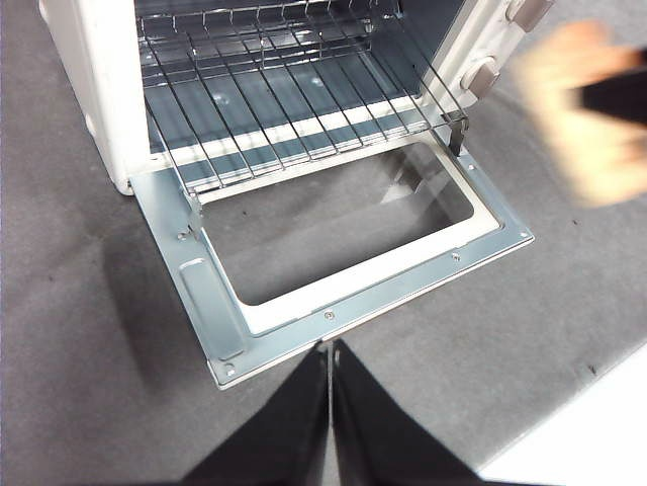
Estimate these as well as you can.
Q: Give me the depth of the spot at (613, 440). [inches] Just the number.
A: 14.6
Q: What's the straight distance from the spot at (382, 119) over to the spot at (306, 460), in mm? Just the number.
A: 389
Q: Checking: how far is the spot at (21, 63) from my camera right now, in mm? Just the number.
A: 397
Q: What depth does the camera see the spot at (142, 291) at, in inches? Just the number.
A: 12.9
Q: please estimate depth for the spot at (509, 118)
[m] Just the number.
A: 0.544
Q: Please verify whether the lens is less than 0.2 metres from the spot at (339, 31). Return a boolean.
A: False
